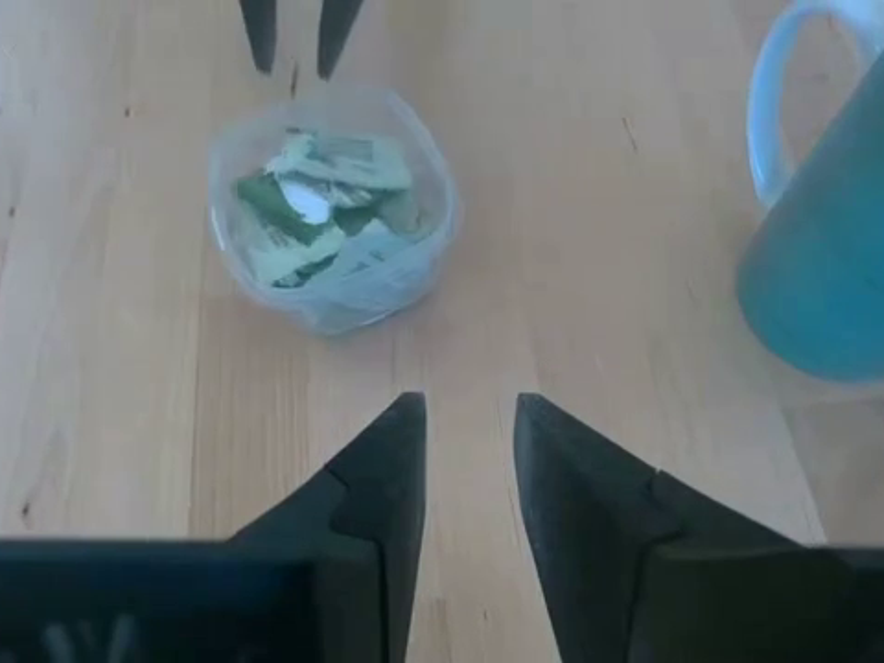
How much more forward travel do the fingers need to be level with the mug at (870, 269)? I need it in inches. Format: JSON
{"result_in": 3.2}
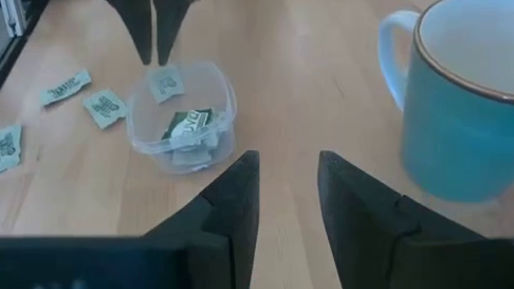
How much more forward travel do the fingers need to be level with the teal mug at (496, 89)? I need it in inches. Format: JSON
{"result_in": 2.2}
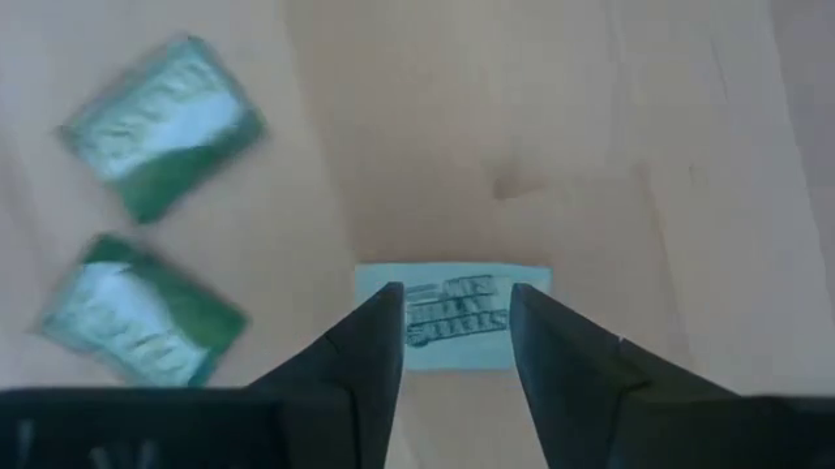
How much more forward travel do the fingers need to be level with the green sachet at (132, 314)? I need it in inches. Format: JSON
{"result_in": 0.6}
